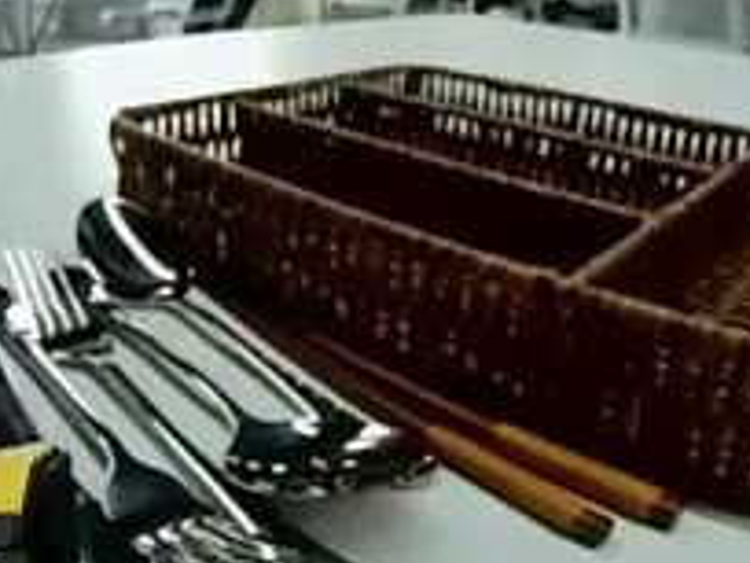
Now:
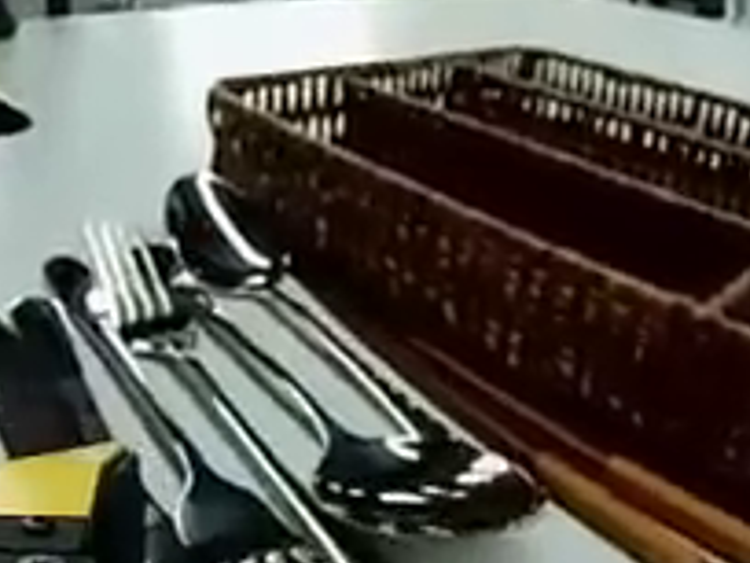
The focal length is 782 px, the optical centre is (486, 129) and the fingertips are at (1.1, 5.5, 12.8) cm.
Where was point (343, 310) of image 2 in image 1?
[246, 314]
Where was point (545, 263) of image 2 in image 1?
[424, 254]
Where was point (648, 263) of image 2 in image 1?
[520, 247]
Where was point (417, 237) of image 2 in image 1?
[308, 243]
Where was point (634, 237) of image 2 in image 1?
[513, 230]
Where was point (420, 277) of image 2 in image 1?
[314, 279]
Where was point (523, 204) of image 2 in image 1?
[408, 205]
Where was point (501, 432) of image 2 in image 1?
[397, 410]
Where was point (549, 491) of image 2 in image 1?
[440, 457]
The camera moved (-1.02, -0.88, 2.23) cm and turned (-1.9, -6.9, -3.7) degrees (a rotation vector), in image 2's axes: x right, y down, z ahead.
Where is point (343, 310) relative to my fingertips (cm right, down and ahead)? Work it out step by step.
Same point in image 1: (246, 314)
Lens distortion: too large to triangulate
Depth ≈ 27.4 cm
Right of the camera ≈ -5.2 cm
Down from the camera ≈ 6.5 cm
From the fingertips = (right, down, depth) − fingertips = (-5.2, 6.5, 27.4) − (1.1, 5.5, 12.8) = (-6.3, 1.0, 14.6) cm
Would closing now pinch that exact spot? no
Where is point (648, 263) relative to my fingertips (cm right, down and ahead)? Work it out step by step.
Same point in image 1: (520, 247)
Lens distortion: too large to triangulate
Depth ≈ 29.8 cm
Right of the camera ≈ 6.3 cm
Down from the camera ≈ 5.2 cm
From the fingertips = (right, down, depth) − fingertips = (6.3, 5.2, 29.8) − (1.1, 5.5, 12.8) = (5.2, -0.3, 17.0) cm
Would closing now pinch that exact spot? no
